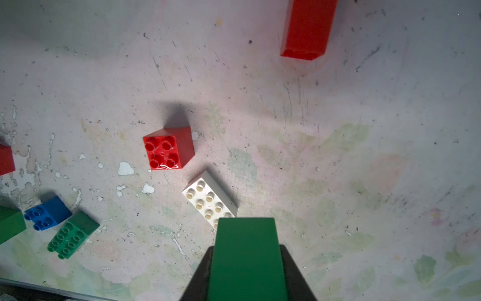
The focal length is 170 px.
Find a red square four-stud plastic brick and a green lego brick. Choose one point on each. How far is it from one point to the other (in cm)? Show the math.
Red square four-stud plastic brick: pixel (169, 144), depth ~ 15.7 cm
Green lego brick: pixel (246, 266), depth ~ 7.0 cm
Difference in the image plane ~ 8.7 cm
Depth difference = 15.7 - 7.0 = 8.7 cm
Straight-line distance = sqrt(difference in the image plane**2 + depth difference**2) = sqrt(8.7**2 + 8.7**2) = 12.3 cm
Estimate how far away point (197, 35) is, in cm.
16.4
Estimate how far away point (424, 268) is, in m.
0.24
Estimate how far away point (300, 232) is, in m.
0.23
